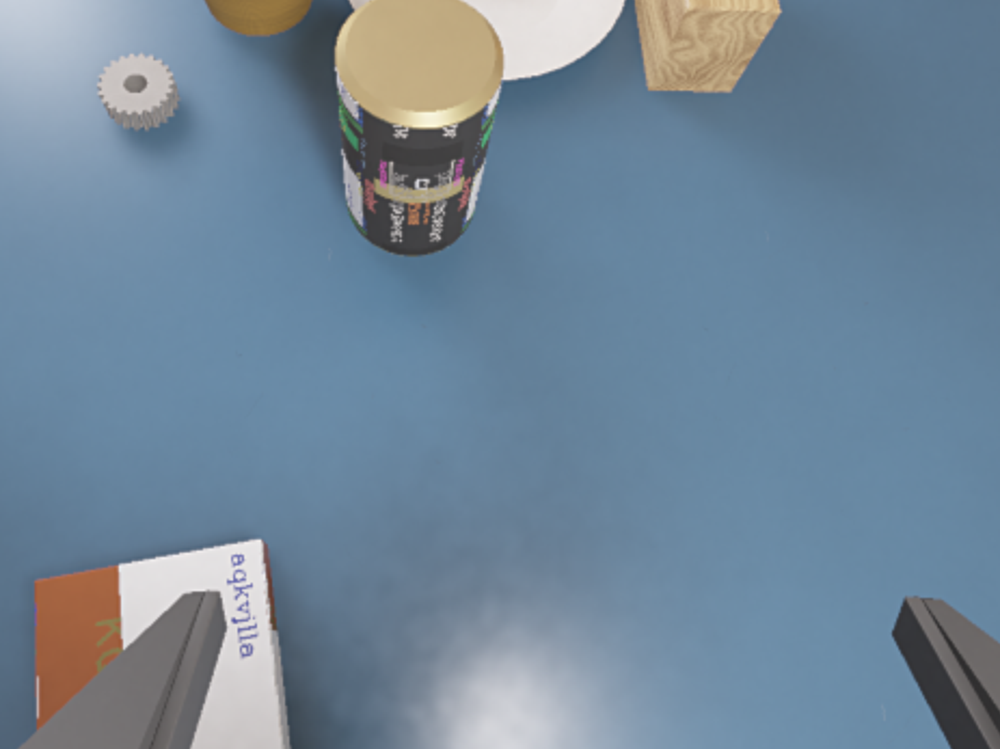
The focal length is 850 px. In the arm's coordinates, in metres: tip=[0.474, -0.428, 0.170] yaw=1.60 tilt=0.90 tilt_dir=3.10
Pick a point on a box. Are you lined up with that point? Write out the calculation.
Box: at (242, 683)
Going straight down, the gripper lands at: (439, 636)
Error right in the picture: about -0.077 m
Error up in the picture: about -0.019 m
Picture right, in the arm's axes = (cos(yaw), sin(yaw)) = (cos(1.60), sin(1.60)) = (-0.029, 1.000)
Picture up, in the arm's axes = (-sin(yaw), cos(yaw)) = (-1.000, -0.029)
Move = error right * picture right + error up * picture up = -0.077 * (-0.029, 1.000) + (-0.019) * (-1.000, -0.029) = (0.021, -0.076) m
New position = tip + move = (0.474, -0.428) + (0.021, -0.076) = (0.495, -0.504) m
Length of the move = sqrt(0.021^2 + (-0.076)^2) = 0.079 m
Lined up (within 0.02 m)? 0.079 >= 0.02, so no
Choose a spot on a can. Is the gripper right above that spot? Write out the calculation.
Can: at (415, 117)
Going straight down, the gripper lands at: (439, 636)
Error right in the picture: about -0.021 m
Error up in the picture: about 0.180 m
Picture right, in the arm's axes = (cos(yaw), sin(yaw)) = (cos(1.60), sin(1.60)) = (-0.029, 1.000)
Picture up, in the arm's axes = (-sin(yaw), cos(yaw)) = (-1.000, -0.029)
Move = error right * picture right + error up * picture up = -0.021 * (-0.029, 1.000) + 0.180 * (-1.000, -0.029) = (-0.179, -0.026) m
New position = tip + move = (0.474, -0.428) + (-0.179, -0.026) = (0.295, -0.454) m
Length of the move = sqrt((-0.179)^2 + (-0.026)^2) = 0.181 m
Lined up (within 0.02 m)? 0.181 >= 0.02, so no
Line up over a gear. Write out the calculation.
Gear: at (128, 98)
Going straight down, the gripper lands at: (439, 636)
Error right in the picture: about -0.165 m
Error up in the picture: about 0.253 m
Picture right, in the arm's axes = (cos(yaw), sin(yaw)) = (cos(1.60), sin(1.60)) = (-0.029, 1.000)
Picture up, in the arm's axes = (-sin(yaw), cos(yaw)) = (-1.000, -0.029)
Move = error right * picture right + error up * picture up = -0.165 * (-0.029, 1.000) + 0.253 * (-1.000, -0.029) = (-0.248, -0.172) m
New position = tip + move = (0.474, -0.428) + (-0.248, -0.172) = (0.226, -0.600) m
Length of the move = sqrt((-0.248)^2 + (-0.172)^2) = 0.302 m
Lined up to begin with (within 0.02 m)? 0.302 >= 0.02, so no
